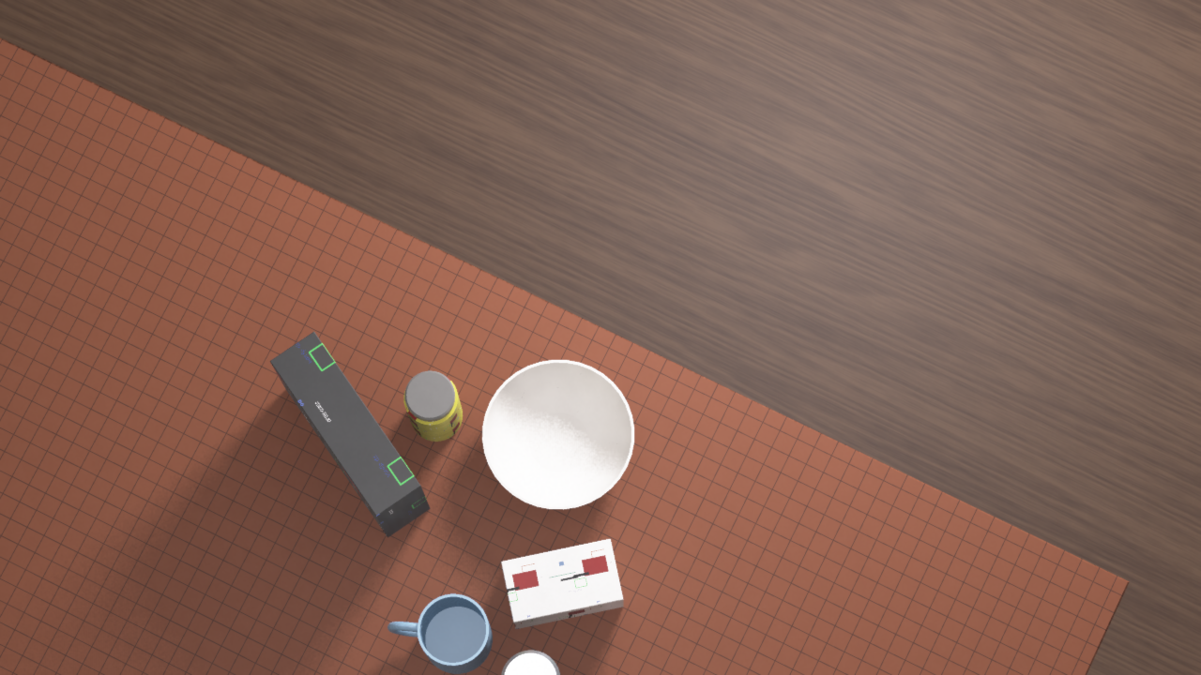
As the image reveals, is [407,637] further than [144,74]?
No

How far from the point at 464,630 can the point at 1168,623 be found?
3.958ft

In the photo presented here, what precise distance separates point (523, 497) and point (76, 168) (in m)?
0.668

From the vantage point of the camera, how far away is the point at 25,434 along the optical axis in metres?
3.466

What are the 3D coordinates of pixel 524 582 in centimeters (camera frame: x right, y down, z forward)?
(-8.5, 27.5, 335.6)

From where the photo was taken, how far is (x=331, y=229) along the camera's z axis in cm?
351.5

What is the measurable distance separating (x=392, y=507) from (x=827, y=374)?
1100mm

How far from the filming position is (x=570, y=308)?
13.973 ft

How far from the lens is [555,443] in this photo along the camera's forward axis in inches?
136.00

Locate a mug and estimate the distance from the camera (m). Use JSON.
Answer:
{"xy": [451, 633], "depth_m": 3.409}

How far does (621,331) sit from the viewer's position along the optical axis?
4252 mm

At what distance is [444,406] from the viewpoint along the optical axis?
10.946 feet

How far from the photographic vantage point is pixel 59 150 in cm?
353.7

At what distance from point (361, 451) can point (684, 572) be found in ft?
1.342

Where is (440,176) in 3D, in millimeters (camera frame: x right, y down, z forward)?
(-230, -231, 4302)

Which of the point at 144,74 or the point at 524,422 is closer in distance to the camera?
the point at 524,422

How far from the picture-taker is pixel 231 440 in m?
3.462
